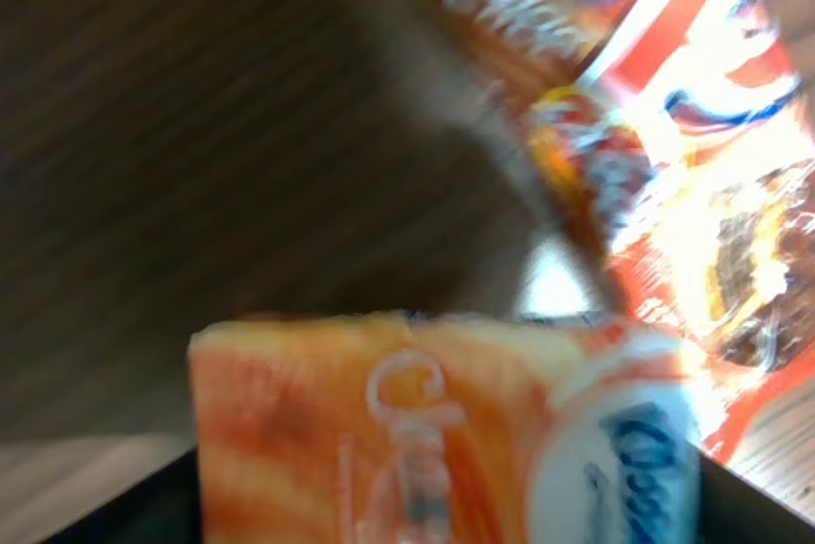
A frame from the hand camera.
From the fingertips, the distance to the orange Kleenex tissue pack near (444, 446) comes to 3 centimetres.
